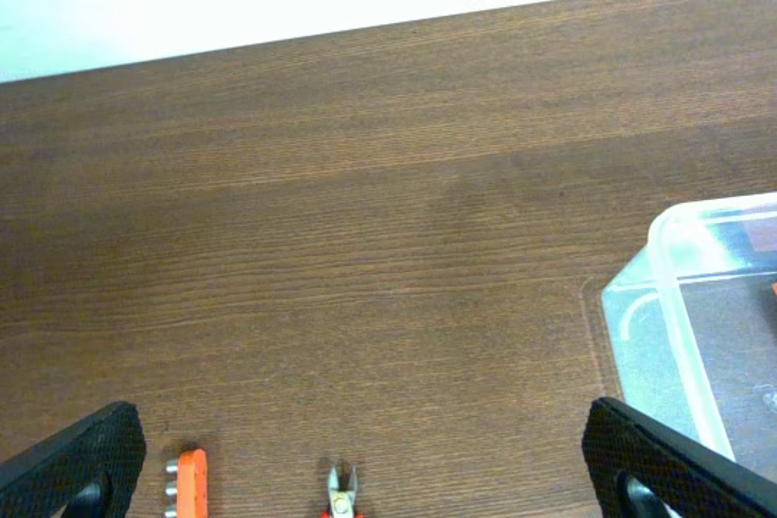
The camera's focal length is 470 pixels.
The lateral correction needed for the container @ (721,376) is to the right.
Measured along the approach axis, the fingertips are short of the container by 15.1 cm.
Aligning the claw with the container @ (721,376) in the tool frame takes 21.6 cm right and 11.4 cm down.
